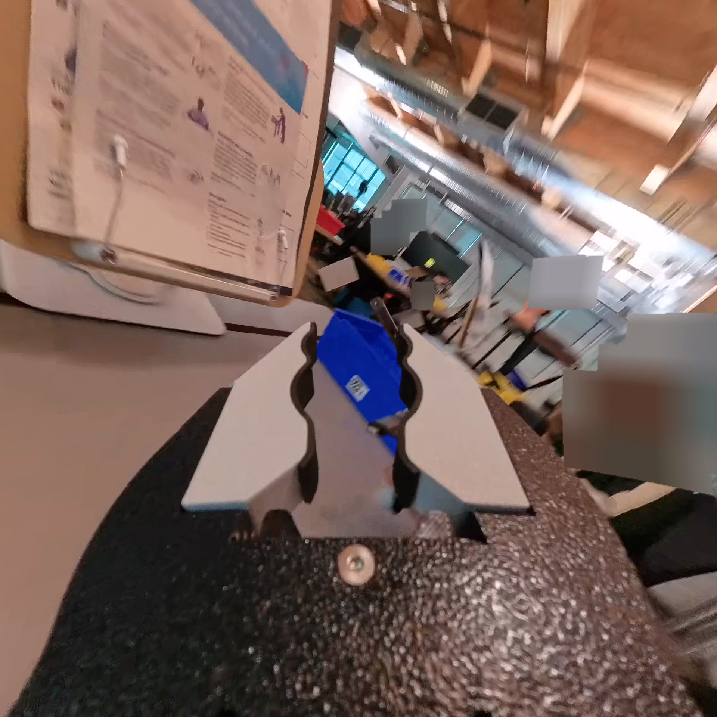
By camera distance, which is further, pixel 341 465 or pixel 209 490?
pixel 341 465

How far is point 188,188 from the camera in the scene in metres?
0.298

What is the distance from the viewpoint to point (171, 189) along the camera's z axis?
0.286 m

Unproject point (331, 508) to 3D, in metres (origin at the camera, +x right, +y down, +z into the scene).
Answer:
(-0.031, 0.168, 0.337)

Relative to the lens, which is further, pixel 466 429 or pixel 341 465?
pixel 341 465

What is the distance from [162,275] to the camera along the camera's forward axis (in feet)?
0.928

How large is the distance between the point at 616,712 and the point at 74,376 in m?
0.364

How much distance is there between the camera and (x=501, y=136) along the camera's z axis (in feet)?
10.659

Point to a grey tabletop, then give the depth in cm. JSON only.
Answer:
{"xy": [96, 388], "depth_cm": 27.0}

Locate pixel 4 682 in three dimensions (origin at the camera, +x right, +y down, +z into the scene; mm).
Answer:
(-163, 149, 138)

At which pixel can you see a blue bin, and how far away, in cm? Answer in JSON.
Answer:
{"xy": [359, 372], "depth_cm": 54.5}

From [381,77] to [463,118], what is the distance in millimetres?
1646

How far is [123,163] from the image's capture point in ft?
0.786

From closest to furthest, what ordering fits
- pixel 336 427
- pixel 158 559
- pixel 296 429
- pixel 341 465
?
1. pixel 158 559
2. pixel 296 429
3. pixel 341 465
4. pixel 336 427

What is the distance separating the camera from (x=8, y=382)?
0.755ft

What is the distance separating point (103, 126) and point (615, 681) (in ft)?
1.233

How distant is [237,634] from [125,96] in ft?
1.183

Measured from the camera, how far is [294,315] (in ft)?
2.307

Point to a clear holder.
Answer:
[163, 147]

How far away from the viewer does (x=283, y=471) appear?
6.9 centimetres
